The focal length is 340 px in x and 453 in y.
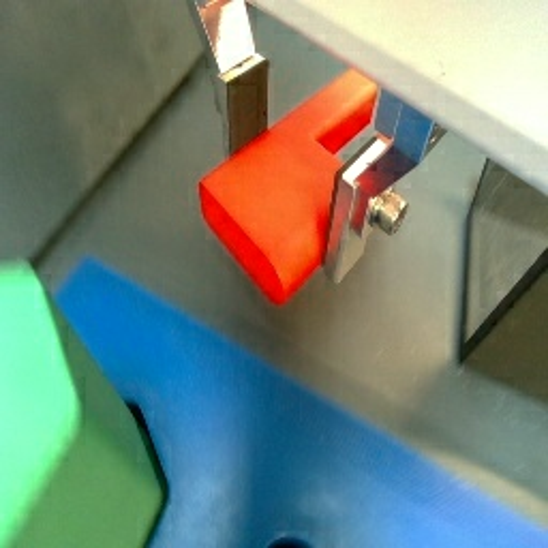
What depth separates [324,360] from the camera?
6.21 inches

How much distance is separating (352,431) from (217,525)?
0.133ft

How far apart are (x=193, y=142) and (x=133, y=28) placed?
2.63 inches

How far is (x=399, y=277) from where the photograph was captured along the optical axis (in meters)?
0.180

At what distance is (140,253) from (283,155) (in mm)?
87

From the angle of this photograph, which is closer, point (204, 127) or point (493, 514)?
point (493, 514)

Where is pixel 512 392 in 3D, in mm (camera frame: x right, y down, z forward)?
(114, 41, 154)

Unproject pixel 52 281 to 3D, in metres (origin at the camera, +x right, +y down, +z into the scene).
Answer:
(-0.111, 0.002, 0.171)

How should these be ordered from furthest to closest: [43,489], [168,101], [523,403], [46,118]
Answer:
[168,101], [46,118], [523,403], [43,489]

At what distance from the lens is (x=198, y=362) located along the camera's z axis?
0.335 ft

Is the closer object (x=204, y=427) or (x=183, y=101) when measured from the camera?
(x=204, y=427)

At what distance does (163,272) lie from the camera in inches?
6.93

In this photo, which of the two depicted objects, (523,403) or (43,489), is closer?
(43,489)

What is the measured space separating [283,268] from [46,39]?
0.164 meters

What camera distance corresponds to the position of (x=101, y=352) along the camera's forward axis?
0.103 metres

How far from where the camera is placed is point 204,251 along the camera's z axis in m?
0.183

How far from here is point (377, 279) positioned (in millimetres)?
179

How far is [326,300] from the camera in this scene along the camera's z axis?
6.77 inches

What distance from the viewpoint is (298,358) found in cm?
15.8

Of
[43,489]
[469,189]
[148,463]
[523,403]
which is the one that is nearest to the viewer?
[43,489]

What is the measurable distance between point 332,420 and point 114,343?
0.225 feet

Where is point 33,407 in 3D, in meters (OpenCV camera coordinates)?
(-0.031, 0.013, 0.044)

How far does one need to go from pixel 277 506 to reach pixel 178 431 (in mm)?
31
